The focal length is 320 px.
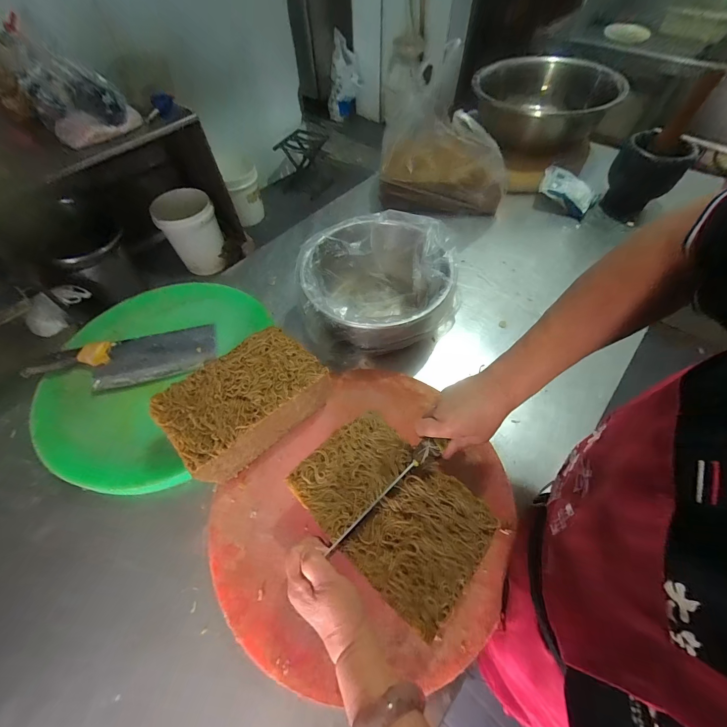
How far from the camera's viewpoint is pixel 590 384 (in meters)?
0.535

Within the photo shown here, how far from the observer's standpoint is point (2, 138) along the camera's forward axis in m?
1.136

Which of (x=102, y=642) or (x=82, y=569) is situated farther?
(x=82, y=569)

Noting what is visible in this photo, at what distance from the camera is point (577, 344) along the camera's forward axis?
12.04 inches

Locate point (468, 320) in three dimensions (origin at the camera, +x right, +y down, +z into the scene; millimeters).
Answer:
(204, -83, 620)

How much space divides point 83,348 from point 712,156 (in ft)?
4.094

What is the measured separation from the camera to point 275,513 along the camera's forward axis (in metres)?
0.432

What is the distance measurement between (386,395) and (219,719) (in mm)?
426

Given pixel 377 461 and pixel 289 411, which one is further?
pixel 289 411

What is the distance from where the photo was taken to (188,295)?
0.638m

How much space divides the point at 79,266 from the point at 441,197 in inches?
62.58

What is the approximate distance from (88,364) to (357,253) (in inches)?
20.24

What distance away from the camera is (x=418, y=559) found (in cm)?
33.4

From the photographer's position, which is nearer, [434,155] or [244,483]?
[244,483]

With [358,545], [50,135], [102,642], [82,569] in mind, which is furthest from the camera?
[50,135]

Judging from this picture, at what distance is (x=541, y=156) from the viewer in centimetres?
80.4

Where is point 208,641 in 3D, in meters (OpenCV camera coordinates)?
(-0.186, 0.334, 0.382)

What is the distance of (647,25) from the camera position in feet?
4.688

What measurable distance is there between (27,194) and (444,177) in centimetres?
158.9

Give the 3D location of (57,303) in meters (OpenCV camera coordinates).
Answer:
(-1.256, -0.245, 1.305)

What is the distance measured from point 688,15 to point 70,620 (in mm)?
3064

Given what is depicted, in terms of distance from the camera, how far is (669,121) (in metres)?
0.628

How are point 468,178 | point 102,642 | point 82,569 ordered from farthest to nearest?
point 468,178 > point 82,569 > point 102,642
